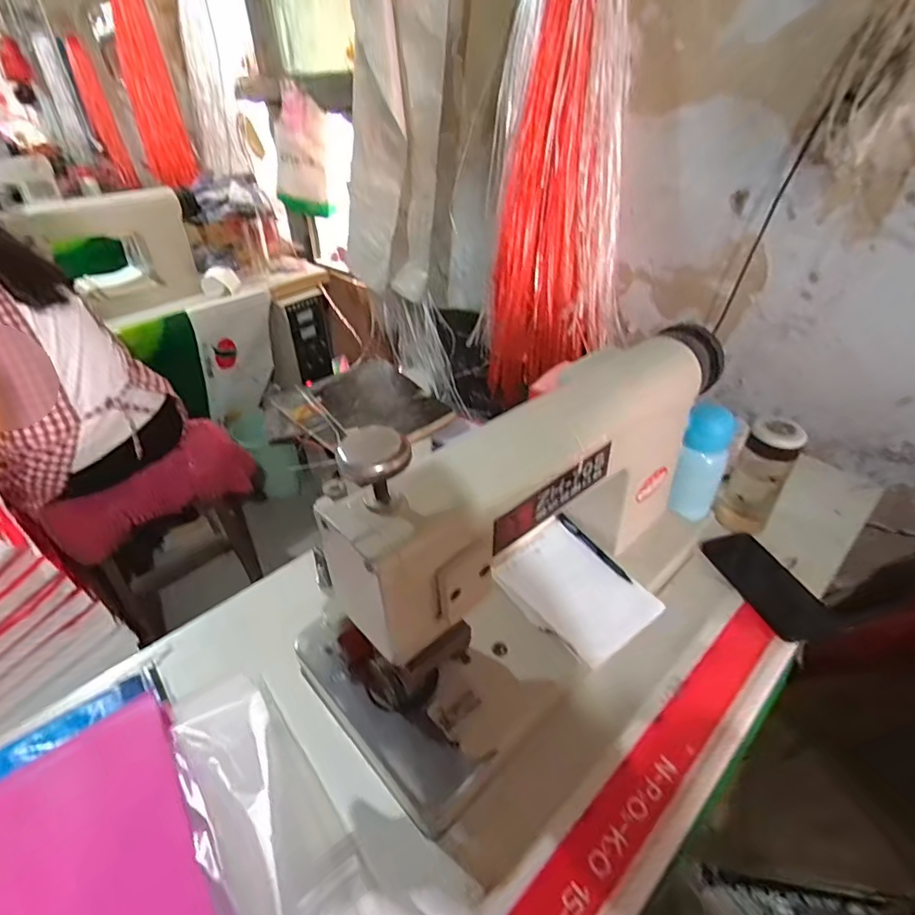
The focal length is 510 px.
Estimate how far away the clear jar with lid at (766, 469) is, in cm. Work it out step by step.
Endpoints: (786, 419), (729, 531)
Actual span ≈ 18.0 cm
Apparent span = √((786 − 729)² + (531 − 419)²) = 126 px
Depth = focal length × actual span ÷ apparent span = 510 × 18.0 ÷ 126 = 72.9 cm
